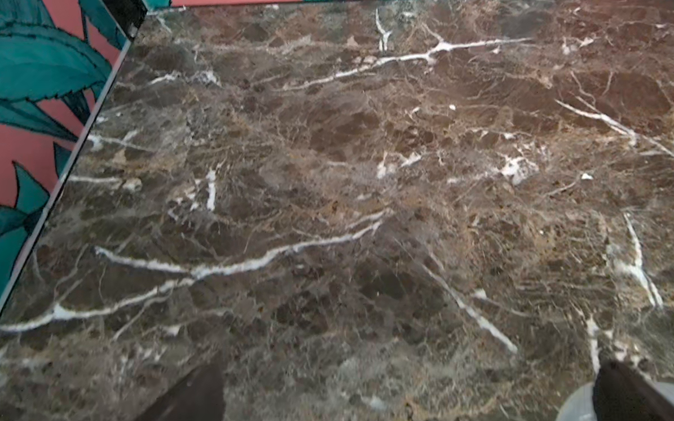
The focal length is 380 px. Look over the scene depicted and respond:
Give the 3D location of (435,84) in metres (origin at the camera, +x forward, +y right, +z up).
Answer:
(0.372, 0.102, 0.123)

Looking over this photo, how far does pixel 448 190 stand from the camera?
31.7 centimetres

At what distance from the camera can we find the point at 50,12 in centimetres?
43.2

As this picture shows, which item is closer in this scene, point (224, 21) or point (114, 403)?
point (114, 403)

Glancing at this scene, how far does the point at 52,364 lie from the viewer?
1.014 ft

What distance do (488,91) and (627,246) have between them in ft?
0.597

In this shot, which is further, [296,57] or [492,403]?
[296,57]

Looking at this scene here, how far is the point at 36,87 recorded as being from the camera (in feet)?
1.370

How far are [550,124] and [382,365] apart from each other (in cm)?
25.1

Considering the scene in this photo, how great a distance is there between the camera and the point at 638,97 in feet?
1.067

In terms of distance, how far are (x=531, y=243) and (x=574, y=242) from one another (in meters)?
0.034

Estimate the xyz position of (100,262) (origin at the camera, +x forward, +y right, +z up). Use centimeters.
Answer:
(34.0, -18.0, -3.5)

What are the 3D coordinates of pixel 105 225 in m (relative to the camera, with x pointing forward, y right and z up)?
(0.355, -0.185, -0.008)

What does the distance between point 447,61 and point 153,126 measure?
0.302 meters

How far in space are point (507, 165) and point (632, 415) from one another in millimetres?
273

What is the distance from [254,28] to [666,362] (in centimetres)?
48.5

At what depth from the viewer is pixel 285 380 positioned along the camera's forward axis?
0.275 meters

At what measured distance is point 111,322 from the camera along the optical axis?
0.316 metres

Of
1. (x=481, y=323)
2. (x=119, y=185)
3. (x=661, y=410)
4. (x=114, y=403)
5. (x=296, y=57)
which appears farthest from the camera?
(x=296, y=57)

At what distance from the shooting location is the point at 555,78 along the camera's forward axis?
0.351 m

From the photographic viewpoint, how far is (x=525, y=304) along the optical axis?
266mm

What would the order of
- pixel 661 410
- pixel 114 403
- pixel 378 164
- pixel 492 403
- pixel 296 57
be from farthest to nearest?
pixel 296 57
pixel 378 164
pixel 114 403
pixel 492 403
pixel 661 410
